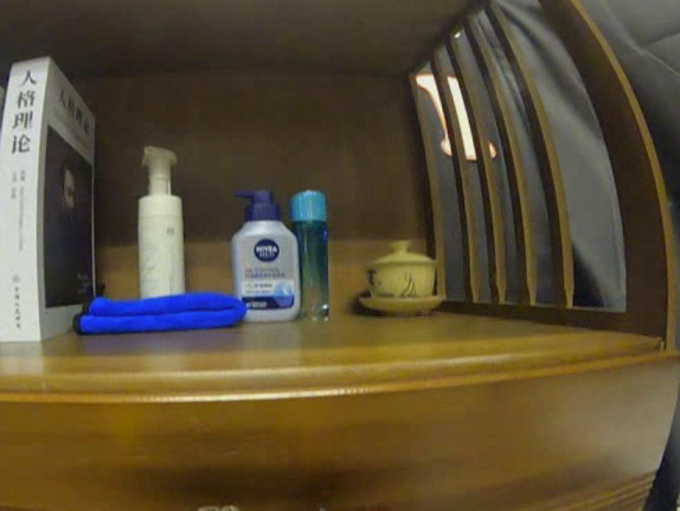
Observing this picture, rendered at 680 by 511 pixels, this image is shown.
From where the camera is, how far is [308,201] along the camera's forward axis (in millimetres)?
451

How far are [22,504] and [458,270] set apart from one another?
19.62 inches

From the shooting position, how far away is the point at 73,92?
1.194 ft

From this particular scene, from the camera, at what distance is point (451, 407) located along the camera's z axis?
17.5 cm

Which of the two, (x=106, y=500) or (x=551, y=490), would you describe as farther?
(x=551, y=490)

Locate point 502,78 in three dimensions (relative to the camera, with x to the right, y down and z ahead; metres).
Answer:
(0.177, -0.212, 0.416)

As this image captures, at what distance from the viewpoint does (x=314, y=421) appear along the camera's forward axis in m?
0.16

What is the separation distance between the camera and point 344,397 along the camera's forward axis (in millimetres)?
163

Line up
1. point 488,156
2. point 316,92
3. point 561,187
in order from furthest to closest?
1. point 316,92
2. point 488,156
3. point 561,187

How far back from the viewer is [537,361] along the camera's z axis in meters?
0.20

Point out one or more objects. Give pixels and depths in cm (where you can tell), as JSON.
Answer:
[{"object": "countertop", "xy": [224, 359]}, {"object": "white pump bottle", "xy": [160, 226], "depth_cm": 39.6}, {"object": "folded blue cloth", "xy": [160, 312], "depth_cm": 33.3}, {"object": "squat pump bottle", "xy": [267, 256], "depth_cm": 41.2}, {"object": "saucer", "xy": [402, 305], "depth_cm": 45.2}]

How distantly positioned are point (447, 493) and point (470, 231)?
368 mm

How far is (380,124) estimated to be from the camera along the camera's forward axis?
60.5 cm

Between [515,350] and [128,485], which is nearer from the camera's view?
[128,485]

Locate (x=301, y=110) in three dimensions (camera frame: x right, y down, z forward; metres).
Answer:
(-0.040, -0.221, 0.577)

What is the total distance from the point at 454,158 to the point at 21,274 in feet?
1.50

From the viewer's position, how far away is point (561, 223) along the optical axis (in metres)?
0.35

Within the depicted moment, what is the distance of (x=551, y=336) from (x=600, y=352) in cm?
5.1
